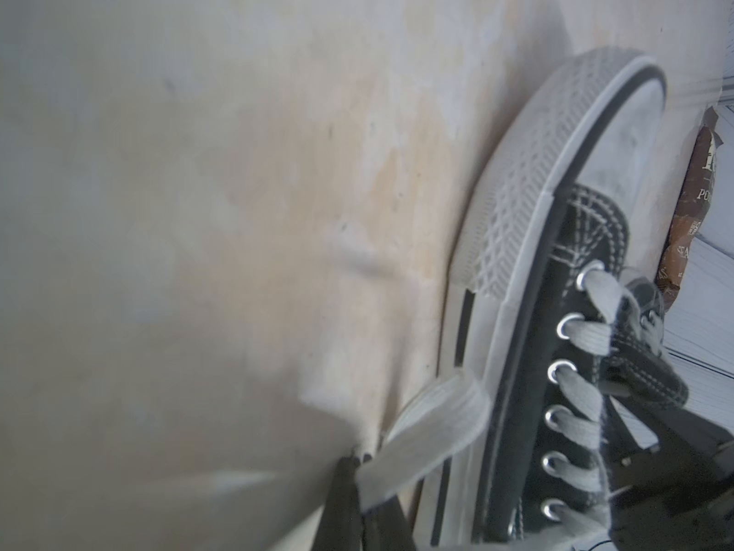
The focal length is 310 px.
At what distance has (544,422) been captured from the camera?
117 mm

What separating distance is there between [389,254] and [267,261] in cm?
3.6

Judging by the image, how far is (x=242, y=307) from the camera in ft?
0.194

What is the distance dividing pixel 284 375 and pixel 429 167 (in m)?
0.065

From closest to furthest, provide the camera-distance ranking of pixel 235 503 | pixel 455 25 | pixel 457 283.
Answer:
pixel 235 503, pixel 455 25, pixel 457 283

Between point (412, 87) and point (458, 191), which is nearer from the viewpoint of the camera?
point (412, 87)

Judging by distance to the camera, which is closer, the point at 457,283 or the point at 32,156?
the point at 32,156

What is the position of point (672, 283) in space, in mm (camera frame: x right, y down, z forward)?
(469, 13, 499)

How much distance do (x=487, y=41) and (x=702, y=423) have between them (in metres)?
0.247

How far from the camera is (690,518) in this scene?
16.7 cm

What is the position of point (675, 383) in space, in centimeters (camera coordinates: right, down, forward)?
(16.2, 5.3, 16.8)

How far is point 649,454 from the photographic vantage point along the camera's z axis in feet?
0.631

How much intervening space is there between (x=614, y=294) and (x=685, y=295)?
2.243ft

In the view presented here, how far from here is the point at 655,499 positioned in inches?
7.17

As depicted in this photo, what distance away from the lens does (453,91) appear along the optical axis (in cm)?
8.9

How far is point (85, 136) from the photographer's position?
4.0 centimetres

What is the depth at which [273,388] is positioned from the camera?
6.7 cm
